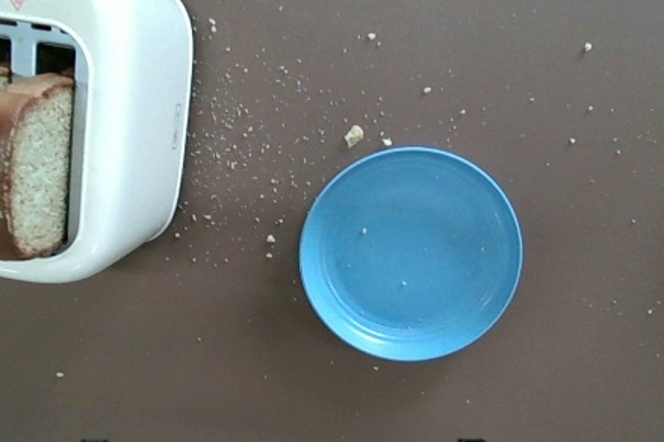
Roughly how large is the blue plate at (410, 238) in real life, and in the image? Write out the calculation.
Physical size ≈ 19.6 cm
Edges: (300, 253), (521, 253)
Size in the image = 521 - 300 = 221 px
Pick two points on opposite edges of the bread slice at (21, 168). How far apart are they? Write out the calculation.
Physical size ≈ 10.4 cm
Edges: (17, 260), (26, 78)
Size in the image = √((26 - 17)² + (260 - 78)²) = 182 px
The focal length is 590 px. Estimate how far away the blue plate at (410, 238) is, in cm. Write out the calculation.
Distance from the camera = focal length · physical size / size in the image = 590 · 19.6 / 221 = 52.3 cm
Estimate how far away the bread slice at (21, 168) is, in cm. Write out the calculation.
Distance from the camera = focal length · physical size / size in the image = 590 · 10.4 / 182 = 33.7 cm
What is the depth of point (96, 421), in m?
0.602
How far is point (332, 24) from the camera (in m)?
0.502
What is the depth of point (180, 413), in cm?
59.5
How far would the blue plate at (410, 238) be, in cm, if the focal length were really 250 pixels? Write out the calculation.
Distance from the camera = focal length · physical size / size in the image = 250 · 19.6 / 221 = 22.2 cm
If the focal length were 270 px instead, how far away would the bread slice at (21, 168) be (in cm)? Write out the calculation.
Distance from the camera = focal length · physical size / size in the image = 270 · 10.4 / 182 = 15.4 cm
